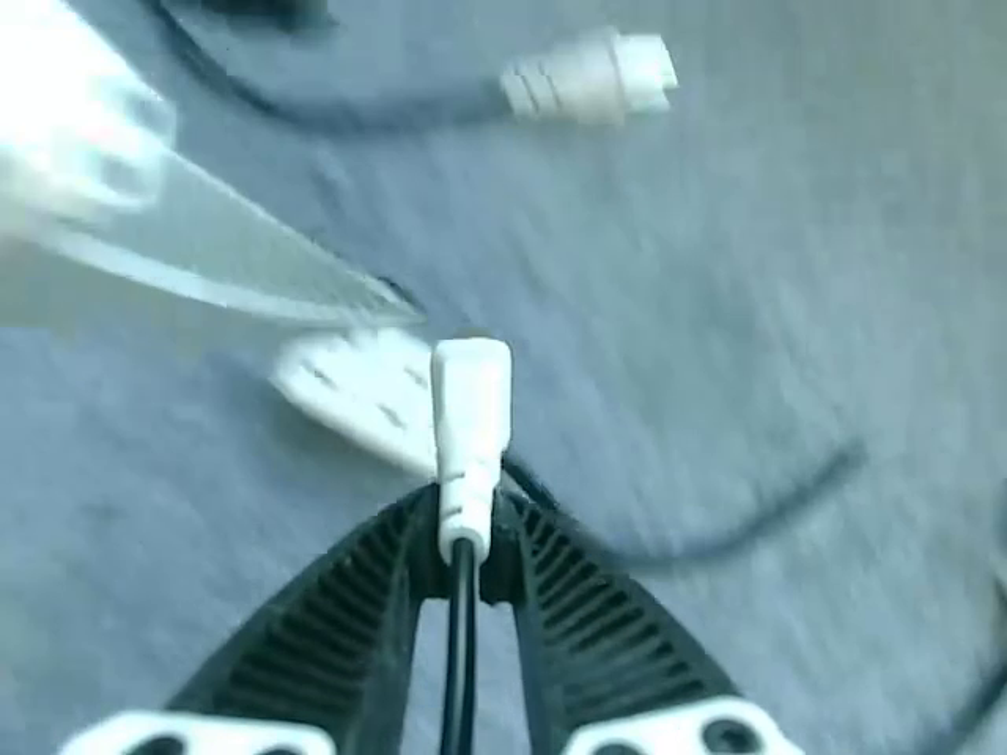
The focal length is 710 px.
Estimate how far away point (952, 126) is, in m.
0.245
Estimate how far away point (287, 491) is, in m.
0.187
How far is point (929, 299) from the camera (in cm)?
22.4
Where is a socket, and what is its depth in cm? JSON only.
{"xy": [348, 390], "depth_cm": 18.2}
